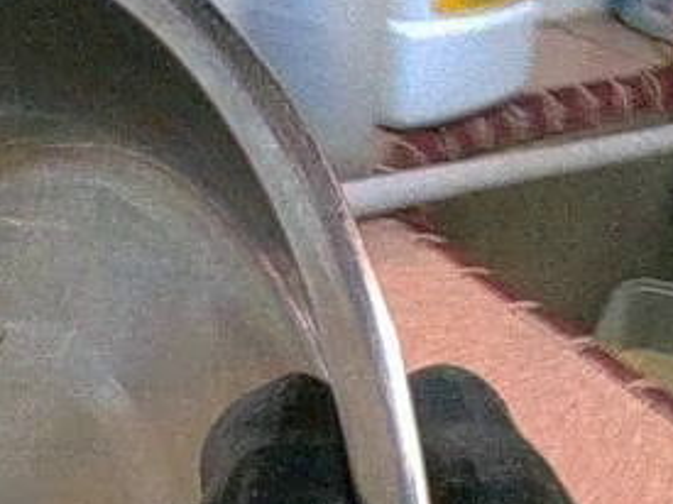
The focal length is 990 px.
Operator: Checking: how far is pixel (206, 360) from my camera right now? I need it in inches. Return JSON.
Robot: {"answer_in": 4.8}
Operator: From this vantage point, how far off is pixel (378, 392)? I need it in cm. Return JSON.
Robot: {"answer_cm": 7.1}
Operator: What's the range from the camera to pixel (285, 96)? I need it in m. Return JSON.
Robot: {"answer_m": 0.082}
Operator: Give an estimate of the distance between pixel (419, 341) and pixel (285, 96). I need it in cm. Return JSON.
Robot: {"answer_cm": 18.1}
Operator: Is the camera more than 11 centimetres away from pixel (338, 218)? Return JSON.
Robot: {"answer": false}
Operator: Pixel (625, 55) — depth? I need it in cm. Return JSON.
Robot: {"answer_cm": 50.7}
